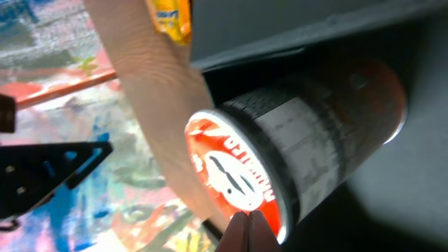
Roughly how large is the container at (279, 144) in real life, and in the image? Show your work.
True size ≈ 11.4 cm
Edge pixels: (208, 189), (405, 111)
Size in the image = √((405 - 208)² + (189 - 111)²) = 212 px
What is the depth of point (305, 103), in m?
0.109
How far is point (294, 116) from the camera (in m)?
0.104
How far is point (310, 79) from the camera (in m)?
0.120
